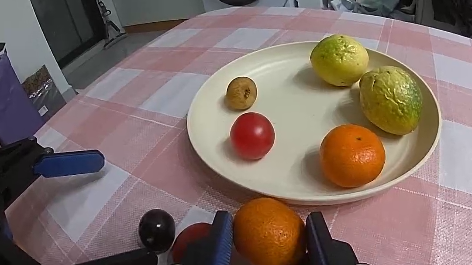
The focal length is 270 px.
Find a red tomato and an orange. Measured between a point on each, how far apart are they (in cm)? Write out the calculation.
Red tomato: pixel (252, 135), depth ≈ 17.2 cm
Orange: pixel (352, 155), depth ≈ 14.4 cm
Gap in the image plane ≈ 5.8 cm
Depth gap = 17.2 - 14.4 = 2.8 cm
Distance = sqrt(gap in the image plane^2 + depth gap^2) = sqrt(5.8^2 + 2.8^2) = 6.4 cm
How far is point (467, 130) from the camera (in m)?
0.19
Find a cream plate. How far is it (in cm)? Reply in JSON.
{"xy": [300, 116], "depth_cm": 21.7}
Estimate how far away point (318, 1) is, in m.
1.23
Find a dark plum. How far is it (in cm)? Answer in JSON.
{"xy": [156, 230], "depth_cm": 14.1}
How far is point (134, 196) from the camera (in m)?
0.19
